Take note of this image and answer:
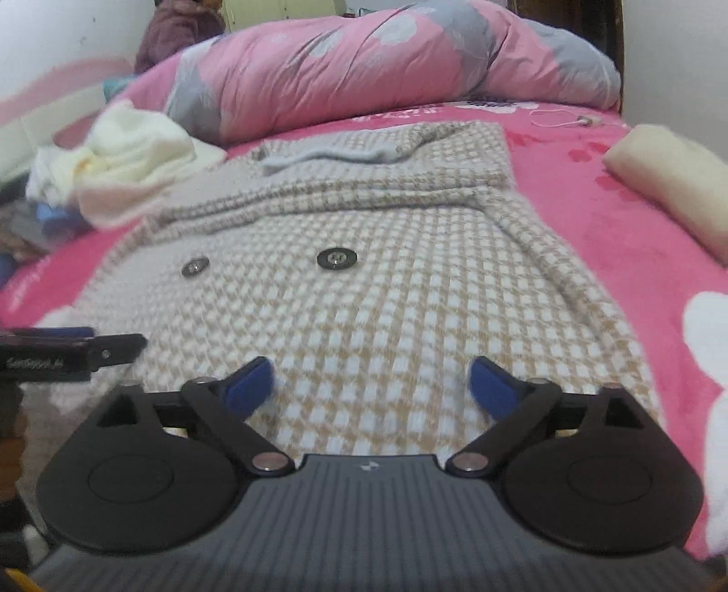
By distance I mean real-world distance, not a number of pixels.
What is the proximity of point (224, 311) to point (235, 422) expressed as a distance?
0.161m

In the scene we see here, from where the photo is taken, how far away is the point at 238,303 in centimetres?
22.0

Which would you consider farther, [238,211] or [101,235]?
[101,235]

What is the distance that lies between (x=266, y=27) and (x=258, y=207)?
2.042 ft

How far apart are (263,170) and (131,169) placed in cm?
27.2

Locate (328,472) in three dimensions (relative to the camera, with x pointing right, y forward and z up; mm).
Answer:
(-8, 56, -35)

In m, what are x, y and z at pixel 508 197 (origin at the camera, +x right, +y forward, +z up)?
(0.121, 0.273, 0.079)

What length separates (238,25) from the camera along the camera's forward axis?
1.652m

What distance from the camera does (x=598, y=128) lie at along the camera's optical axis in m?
0.508

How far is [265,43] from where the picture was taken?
559 millimetres

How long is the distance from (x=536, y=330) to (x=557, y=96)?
761mm

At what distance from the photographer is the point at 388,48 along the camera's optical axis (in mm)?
541

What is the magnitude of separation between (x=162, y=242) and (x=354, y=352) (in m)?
0.288

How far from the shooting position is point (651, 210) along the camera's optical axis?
0.267m

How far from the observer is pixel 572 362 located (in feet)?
0.503

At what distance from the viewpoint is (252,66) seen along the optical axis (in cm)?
54.5

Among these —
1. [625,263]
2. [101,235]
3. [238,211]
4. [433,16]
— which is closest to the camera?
[625,263]

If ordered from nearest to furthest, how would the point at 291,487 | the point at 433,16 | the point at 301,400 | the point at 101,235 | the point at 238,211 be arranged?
the point at 291,487 < the point at 301,400 < the point at 238,211 < the point at 101,235 < the point at 433,16

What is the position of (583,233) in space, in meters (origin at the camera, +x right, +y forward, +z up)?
(0.187, 0.250, 0.047)

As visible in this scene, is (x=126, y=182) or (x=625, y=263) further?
(x=126, y=182)

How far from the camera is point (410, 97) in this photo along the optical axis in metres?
0.613

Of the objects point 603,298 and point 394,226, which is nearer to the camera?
point 603,298

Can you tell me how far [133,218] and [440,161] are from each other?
0.471m
